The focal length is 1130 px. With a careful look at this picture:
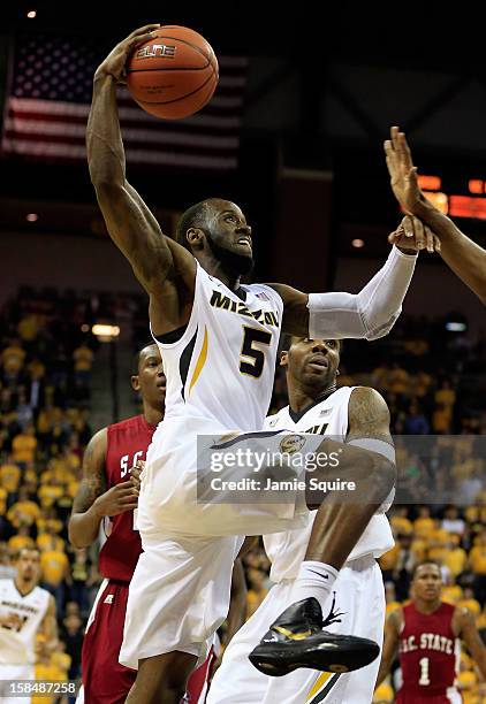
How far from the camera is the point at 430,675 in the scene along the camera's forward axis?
8414 mm

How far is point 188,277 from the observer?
444 cm

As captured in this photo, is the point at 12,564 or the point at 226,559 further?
the point at 12,564

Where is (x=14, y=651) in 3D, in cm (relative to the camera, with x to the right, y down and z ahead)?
(-173, 227, 852)

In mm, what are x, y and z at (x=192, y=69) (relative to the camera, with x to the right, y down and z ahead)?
(-208, -1171, 4660)

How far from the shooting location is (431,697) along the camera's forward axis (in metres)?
8.40

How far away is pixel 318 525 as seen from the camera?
3.93m

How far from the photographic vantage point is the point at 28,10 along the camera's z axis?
16953 millimetres

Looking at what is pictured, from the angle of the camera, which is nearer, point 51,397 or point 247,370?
point 247,370

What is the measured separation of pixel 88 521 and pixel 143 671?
127 cm

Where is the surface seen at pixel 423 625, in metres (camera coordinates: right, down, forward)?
(1.37, 2.08, 8.56)

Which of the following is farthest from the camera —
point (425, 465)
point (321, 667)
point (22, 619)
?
point (425, 465)

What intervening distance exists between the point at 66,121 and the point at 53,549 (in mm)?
6687

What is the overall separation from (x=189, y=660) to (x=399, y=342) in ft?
50.9

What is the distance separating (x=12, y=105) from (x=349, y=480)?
1313 centimetres

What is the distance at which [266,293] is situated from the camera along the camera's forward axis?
4887mm

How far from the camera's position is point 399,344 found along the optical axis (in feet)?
63.8

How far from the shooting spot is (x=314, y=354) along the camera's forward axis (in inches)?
231

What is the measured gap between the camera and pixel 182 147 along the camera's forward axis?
16391 millimetres

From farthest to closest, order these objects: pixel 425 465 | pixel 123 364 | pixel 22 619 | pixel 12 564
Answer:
pixel 123 364, pixel 425 465, pixel 12 564, pixel 22 619

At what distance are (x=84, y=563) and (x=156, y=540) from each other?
8189 millimetres

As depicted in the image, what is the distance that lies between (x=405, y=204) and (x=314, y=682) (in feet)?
7.14

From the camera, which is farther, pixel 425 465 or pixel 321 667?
pixel 425 465
